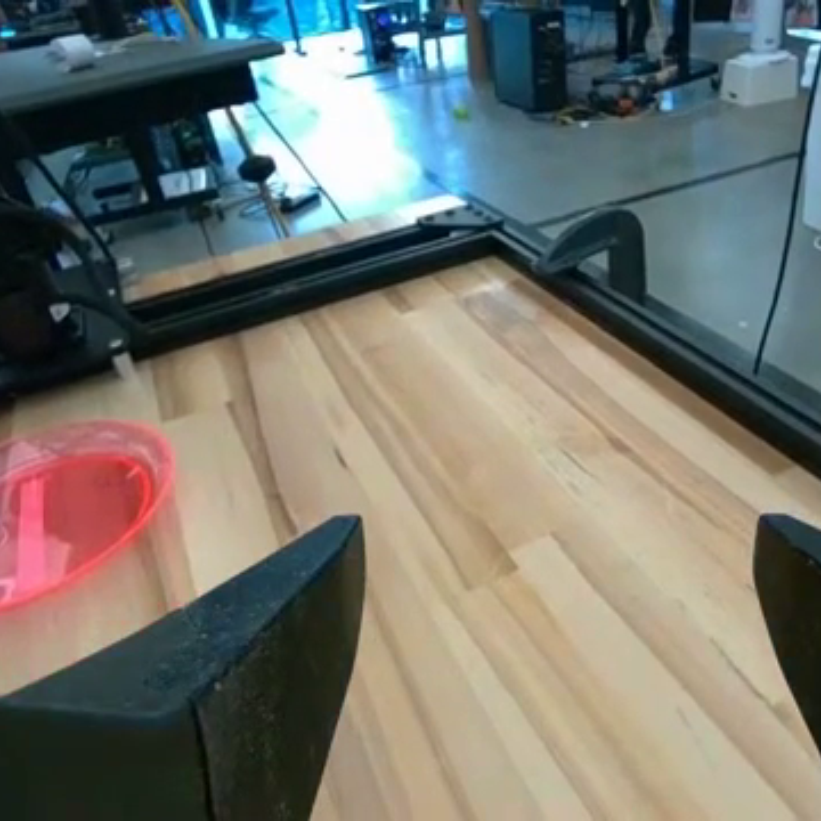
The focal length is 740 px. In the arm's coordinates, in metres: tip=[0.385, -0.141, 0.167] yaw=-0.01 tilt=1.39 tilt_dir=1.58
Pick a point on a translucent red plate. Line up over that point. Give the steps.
Translucent red plate: pixel (39, 505)
Where the gripper would land: below the image
Gap right in the image: about -0.286 m
Gap up in the image: about 0.245 m
Image right, in the arm's axes = (cos(yaw), sin(yaw)) = (cos(-0.01), sin(-0.01)) = (1.000, -0.010)
Image up, in the arm's axes = (-sin(yaw), cos(yaw)) = (0.010, 1.000)
Move = gap right * image right + gap up * image up = -0.286 * (1.000, -0.010) + 0.245 * (0.010, 1.000) = (-0.284, 0.248) m
New position = tip + move = (0.385, -0.141) + (-0.284, 0.248) = (0.101, 0.107) m
Distance to move = sqrt((-0.284)^2 + 0.248^2) = 0.377 m
Lined up already (within 0.02 m)? 0.377 >= 0.02, so no
